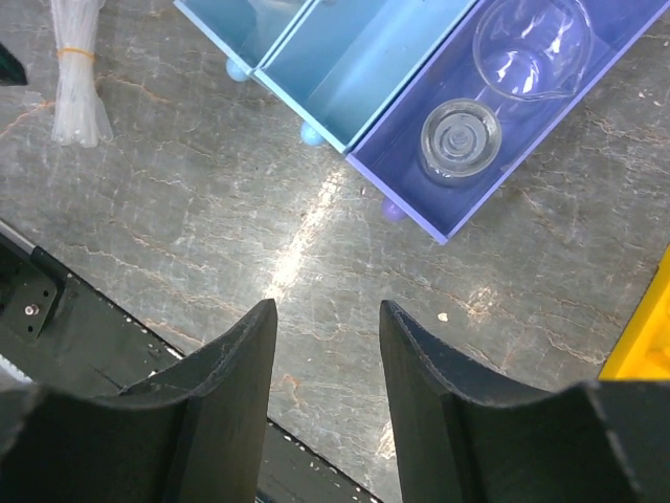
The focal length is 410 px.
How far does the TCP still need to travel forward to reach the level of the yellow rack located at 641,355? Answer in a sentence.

The approach depth from the fingertips to the yellow rack located at 641,355 is about 34 millimeters.

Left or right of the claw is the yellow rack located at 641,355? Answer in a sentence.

Relative to the gripper, the yellow rack located at 641,355 is on the right.

